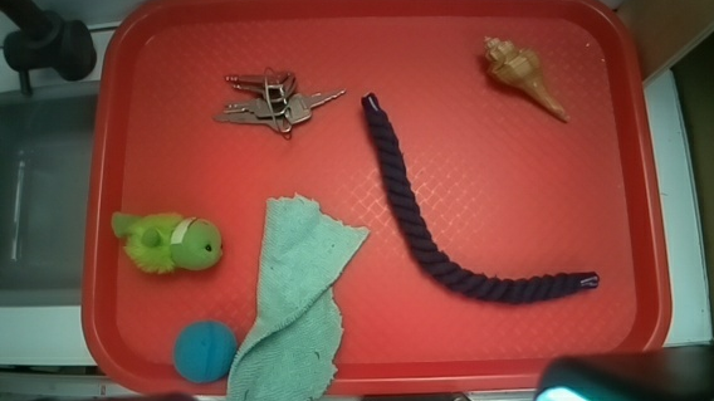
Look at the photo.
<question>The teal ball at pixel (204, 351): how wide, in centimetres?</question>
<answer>3.8 cm</answer>
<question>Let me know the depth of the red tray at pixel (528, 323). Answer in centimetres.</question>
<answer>28.4 cm</answer>
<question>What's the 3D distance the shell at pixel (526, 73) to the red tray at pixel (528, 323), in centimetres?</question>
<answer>17.5 cm</answer>
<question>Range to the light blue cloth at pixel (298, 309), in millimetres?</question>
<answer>277 mm</answer>
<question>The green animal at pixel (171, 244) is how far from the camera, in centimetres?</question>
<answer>25.9 cm</answer>
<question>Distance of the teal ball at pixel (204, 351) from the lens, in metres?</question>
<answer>0.256 m</answer>
